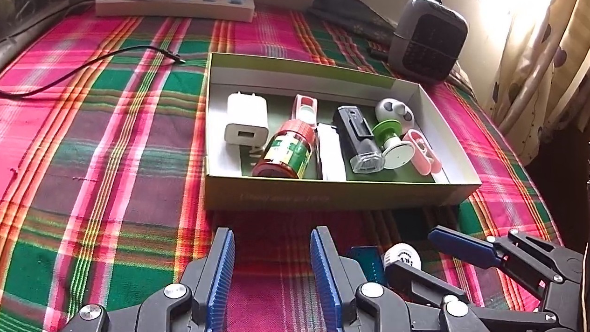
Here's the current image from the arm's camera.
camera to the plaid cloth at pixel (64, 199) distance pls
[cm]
About 15.9 cm

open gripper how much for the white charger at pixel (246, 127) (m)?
About 0.031 m

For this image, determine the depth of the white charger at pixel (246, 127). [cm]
About 21.2 cm

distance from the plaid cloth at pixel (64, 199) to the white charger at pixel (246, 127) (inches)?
About 5.6 in

